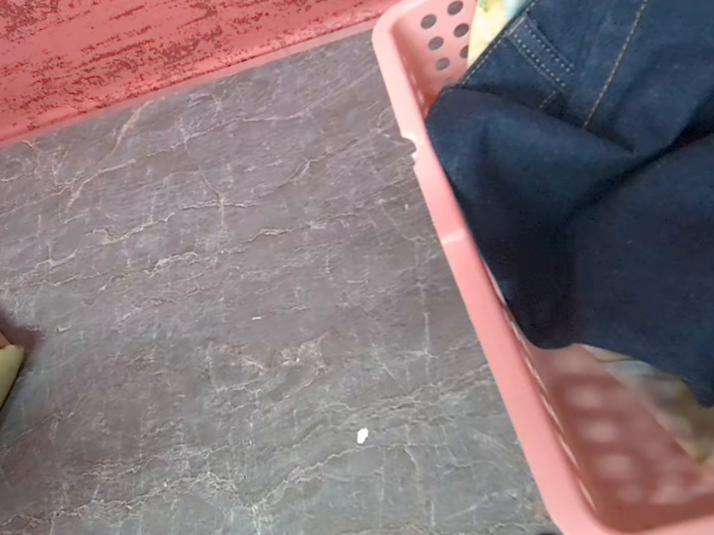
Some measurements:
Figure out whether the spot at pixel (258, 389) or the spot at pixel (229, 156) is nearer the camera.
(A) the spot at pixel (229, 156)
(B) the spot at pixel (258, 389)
B

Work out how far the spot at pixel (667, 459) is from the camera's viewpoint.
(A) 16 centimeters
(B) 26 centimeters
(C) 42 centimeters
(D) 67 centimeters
B

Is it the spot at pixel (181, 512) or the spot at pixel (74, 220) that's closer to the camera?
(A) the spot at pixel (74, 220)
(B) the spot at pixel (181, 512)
B

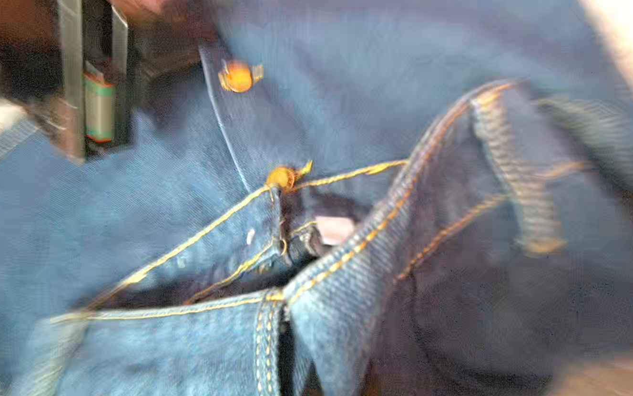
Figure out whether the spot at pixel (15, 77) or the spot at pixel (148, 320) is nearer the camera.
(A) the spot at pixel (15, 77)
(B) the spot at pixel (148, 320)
A

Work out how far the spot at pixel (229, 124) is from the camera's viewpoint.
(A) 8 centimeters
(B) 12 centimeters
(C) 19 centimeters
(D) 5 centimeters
C

